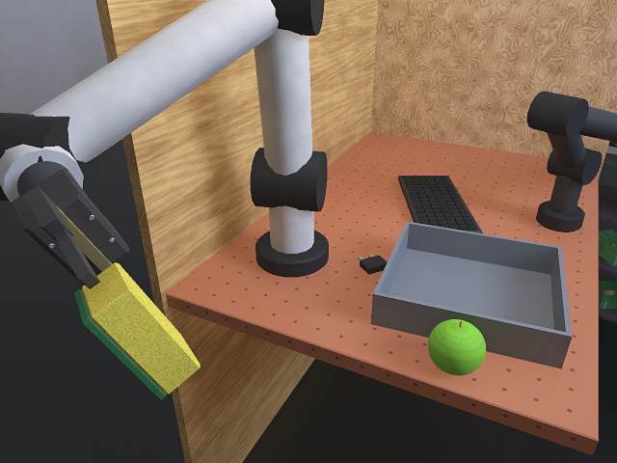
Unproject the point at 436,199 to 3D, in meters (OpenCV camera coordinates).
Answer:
(0.296, -0.075, 1.157)

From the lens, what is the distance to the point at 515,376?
0.690 m

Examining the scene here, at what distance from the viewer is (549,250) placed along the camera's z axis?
2.901 feet

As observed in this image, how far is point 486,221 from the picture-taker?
109.2 centimetres

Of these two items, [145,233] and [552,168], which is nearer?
[145,233]

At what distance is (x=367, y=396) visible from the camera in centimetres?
149.0

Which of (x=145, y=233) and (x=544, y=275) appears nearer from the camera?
(x=145, y=233)

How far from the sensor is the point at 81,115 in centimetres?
58.3

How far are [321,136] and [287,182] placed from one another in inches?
19.94

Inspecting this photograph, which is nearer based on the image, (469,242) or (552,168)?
(469,242)

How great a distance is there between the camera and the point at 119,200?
2710 mm

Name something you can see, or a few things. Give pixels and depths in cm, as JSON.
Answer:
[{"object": "keyboard", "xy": [437, 203], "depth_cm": 113.5}, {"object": "sponge", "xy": [136, 332], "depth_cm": 35.5}, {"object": "charger", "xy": [372, 263], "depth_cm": 91.7}, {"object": "bin", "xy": [478, 287], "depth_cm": 86.9}]

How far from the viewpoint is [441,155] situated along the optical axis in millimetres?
1450

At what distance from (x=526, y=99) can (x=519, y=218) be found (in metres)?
0.468

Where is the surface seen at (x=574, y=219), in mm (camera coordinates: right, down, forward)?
(547, -25, 1028)

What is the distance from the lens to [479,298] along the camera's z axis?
842mm

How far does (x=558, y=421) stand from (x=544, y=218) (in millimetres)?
541

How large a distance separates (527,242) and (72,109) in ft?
2.476
